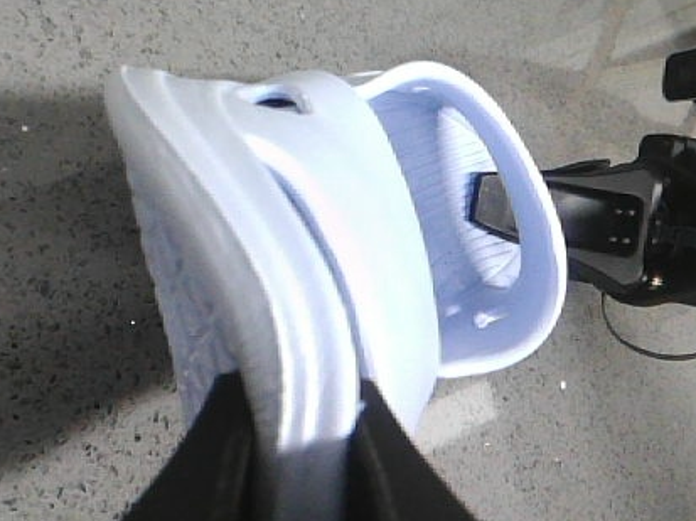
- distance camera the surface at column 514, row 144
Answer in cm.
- 24.3 cm.
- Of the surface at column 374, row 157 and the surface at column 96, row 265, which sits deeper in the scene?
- The surface at column 96, row 265.
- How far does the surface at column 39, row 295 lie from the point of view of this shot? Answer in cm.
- 24.2 cm.
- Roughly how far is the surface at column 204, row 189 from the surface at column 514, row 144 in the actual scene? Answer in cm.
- 15.5 cm.
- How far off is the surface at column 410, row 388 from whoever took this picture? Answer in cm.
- 14.6 cm.
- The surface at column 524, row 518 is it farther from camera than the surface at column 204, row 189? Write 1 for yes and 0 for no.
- 1
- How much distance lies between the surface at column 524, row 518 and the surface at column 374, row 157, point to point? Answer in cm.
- 33.0 cm.
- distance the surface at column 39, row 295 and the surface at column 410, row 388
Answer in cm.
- 14.1 cm.
